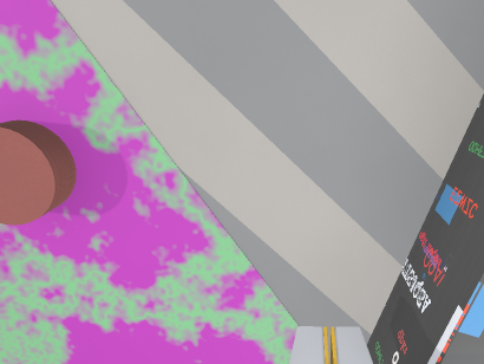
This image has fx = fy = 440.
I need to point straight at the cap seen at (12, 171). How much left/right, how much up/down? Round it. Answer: In the wrist camera view, aligning the jaws with the cap seen at (12, 171) takes a move of 9 cm left and 4 cm up.
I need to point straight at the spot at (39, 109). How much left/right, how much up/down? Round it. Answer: In the wrist camera view, aligning the jaws with the spot at (39, 109) takes a move of 9 cm left and 6 cm up.
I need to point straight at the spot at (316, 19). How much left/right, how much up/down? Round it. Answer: In the wrist camera view, aligning the jaws with the spot at (316, 19) takes a move of 0 cm left and 9 cm up.
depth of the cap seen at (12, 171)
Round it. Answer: The cap seen at (12, 171) is at a depth of 13 cm.
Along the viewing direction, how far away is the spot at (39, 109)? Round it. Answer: The depth of the spot at (39, 109) is 14 cm.
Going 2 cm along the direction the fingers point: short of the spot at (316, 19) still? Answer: Yes
